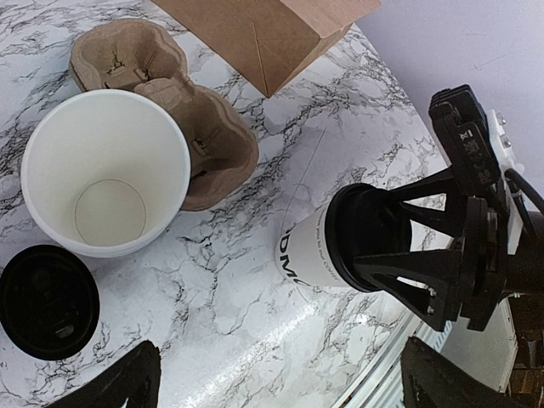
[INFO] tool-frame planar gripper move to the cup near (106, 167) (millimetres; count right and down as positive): -140, -33
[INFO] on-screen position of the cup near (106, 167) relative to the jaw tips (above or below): above
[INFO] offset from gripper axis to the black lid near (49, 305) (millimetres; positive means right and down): -185, 55
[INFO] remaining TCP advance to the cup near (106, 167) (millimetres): 136
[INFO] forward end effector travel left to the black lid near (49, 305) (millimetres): 62
